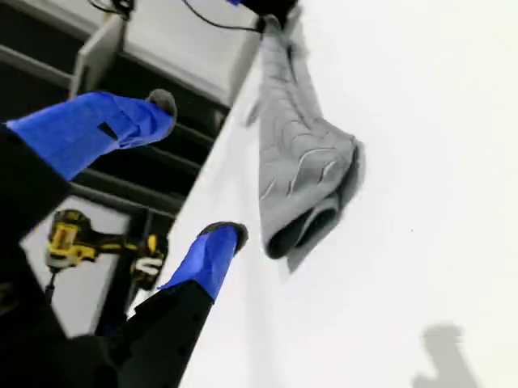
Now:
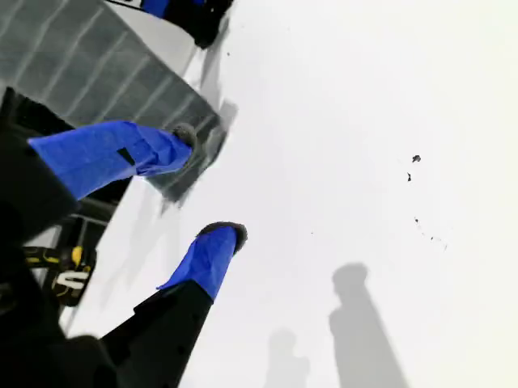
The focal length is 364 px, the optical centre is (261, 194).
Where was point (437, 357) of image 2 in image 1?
out of view
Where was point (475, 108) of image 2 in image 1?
out of view
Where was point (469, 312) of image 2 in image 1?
out of view
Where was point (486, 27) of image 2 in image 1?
out of view
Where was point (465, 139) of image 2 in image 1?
out of view
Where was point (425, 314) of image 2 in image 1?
out of view
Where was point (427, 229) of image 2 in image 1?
out of view
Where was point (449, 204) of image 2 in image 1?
out of view
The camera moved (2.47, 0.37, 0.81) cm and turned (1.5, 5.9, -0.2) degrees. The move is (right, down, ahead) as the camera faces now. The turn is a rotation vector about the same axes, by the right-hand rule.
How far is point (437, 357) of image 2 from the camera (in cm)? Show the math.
Same point in image 1: out of view, so can't triangulate
Depth ≈ 12.2 cm
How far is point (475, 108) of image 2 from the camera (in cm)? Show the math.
Same point in image 1: out of view, so can't triangulate
Depth ≈ 14.4 cm
